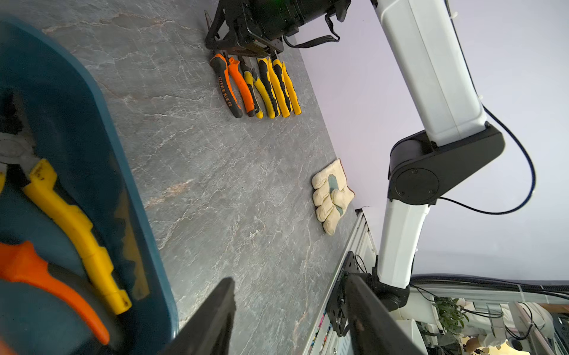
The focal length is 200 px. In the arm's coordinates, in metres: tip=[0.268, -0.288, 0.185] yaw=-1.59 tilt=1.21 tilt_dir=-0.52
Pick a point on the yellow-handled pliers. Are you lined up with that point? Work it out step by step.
Yellow-handled pliers: at (68, 216)
Where the gripper would land if it went straight down: (147, 288)
Offset right in the image ≈ -0.073 m
Offset up in the image ≈ 0.044 m
Image right, in the arm's axes = (cos(yaw), sin(yaw)) = (cos(-1.59), sin(-1.59)) = (-0.019, -1.000)
Image up, in the arm's axes = (-sin(yaw), cos(yaw)) = (1.000, -0.019)
Move = offset right × image right + offset up × image up = -0.073 × (-0.019, -1.000) + 0.044 × (1.000, -0.019) = (0.045, 0.072) m
Target = tip + move = (0.268, -0.288) + (0.045, 0.072) = (0.313, -0.216) m
Length of the move = √(0.045² + 0.072²) = 0.085 m
Lined up (within 0.02 m)? 0.085 ≥ 0.02, so no
